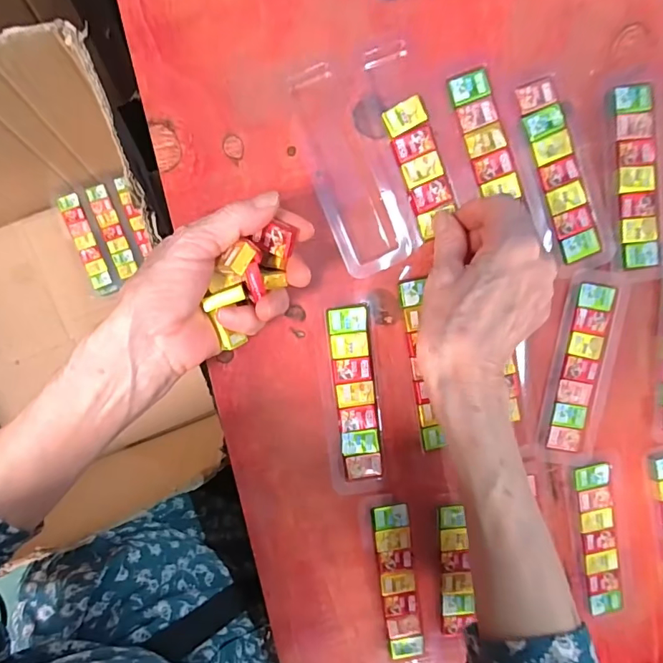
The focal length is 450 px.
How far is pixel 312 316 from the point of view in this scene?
0.316 m

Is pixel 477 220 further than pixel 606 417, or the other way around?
pixel 606 417

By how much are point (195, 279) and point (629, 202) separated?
30.3 centimetres

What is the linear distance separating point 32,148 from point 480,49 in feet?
1.448

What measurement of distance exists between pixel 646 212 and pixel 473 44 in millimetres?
164

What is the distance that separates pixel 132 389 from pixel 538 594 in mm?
242

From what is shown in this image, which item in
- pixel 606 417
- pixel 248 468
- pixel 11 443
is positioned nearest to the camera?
pixel 11 443

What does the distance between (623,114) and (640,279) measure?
0.363ft

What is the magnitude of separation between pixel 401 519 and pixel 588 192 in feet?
0.855

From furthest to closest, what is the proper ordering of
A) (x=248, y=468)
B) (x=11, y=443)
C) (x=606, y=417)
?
(x=606, y=417) > (x=248, y=468) > (x=11, y=443)

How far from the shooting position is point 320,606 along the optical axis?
1.021ft

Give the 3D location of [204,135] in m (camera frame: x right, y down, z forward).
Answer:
(-0.085, -0.123, 0.307)

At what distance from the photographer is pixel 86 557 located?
33.0 cm

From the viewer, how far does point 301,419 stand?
30.8 centimetres

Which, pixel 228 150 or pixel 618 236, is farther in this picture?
pixel 618 236

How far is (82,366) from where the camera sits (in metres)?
0.226

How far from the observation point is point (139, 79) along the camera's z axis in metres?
0.299

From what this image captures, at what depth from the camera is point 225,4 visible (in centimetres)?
31.4

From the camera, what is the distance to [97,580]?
0.979ft

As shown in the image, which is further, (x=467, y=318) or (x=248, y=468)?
(x=248, y=468)

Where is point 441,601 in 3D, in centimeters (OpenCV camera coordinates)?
(8.1, 20.4, 32.3)

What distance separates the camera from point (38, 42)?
1.170ft

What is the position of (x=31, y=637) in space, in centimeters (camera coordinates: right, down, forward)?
(-21.8, 22.2, 27.4)
